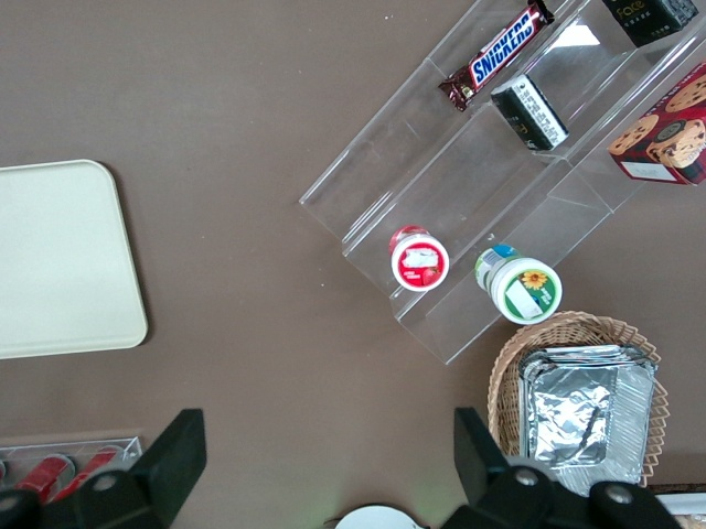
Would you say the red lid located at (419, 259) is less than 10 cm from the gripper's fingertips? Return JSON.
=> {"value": false}
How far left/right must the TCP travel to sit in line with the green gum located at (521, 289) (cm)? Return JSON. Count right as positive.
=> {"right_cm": 14.3}
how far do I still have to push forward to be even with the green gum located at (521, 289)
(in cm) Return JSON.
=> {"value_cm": 19.7}
